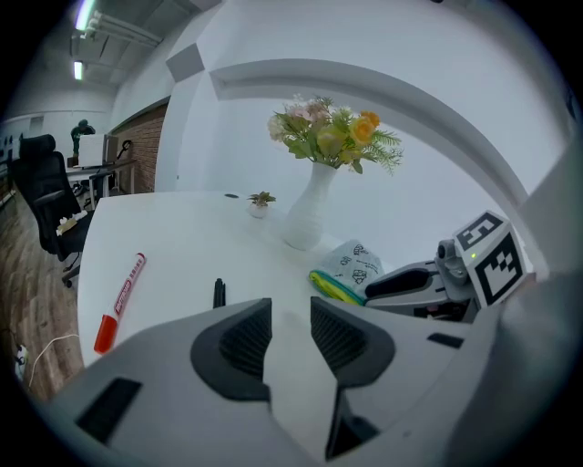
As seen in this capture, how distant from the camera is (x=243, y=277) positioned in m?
0.198

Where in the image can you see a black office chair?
[46,197]

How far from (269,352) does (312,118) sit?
0.383 metres

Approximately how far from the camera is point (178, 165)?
2.248 ft

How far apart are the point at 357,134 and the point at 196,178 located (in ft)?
3.508

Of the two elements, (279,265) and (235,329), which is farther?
(279,265)

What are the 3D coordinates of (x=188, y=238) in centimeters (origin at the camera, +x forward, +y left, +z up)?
(23.2, 20.5, -1.1)

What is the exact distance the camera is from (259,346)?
8.7 cm

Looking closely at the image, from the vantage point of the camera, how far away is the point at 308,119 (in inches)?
8.82

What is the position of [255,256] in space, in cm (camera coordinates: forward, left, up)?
(25.6, 7.1, -4.5)

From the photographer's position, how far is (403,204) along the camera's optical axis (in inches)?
21.07

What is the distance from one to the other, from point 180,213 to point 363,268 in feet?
1.484

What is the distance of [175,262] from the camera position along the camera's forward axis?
0.171 metres

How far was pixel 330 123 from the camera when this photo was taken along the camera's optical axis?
235 millimetres

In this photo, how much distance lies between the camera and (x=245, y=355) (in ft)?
0.227

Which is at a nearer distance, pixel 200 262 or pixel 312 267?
pixel 200 262

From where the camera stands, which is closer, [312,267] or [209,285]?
[209,285]

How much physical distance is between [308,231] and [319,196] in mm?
81
